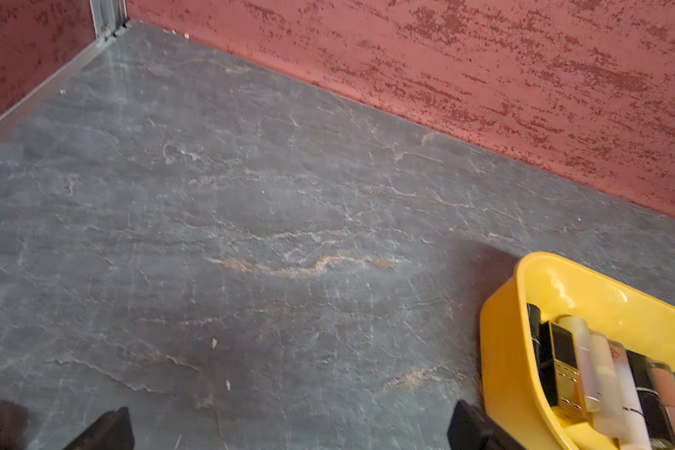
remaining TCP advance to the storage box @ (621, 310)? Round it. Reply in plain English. Along the tool axis, the storage box @ (621, 310) sits beyond the tool tip by 17 cm.
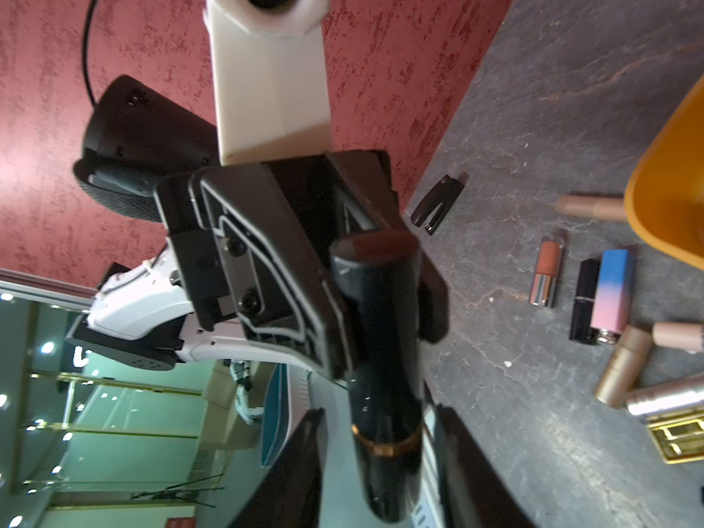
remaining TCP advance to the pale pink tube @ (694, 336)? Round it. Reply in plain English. Along the tool axis, the pale pink tube @ (694, 336) sits beyond the tool tip by 11 cm.
